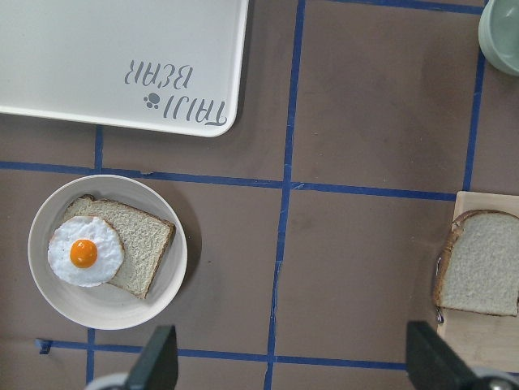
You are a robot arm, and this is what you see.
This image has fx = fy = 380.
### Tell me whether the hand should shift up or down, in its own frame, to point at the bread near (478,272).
down

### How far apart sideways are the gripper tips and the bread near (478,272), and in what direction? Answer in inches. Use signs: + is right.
10.7

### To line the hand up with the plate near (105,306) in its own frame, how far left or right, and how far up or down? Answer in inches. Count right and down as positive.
[-8.7, 5.1]

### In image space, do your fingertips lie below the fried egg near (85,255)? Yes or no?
Yes

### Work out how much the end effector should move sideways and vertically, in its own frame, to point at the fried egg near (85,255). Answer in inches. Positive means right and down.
[-9.1, 2.0]

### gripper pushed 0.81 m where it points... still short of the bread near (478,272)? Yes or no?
No

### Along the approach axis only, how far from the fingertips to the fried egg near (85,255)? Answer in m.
0.303

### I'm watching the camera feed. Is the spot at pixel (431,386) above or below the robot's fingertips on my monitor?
Below

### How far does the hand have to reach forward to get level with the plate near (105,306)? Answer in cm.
33.0

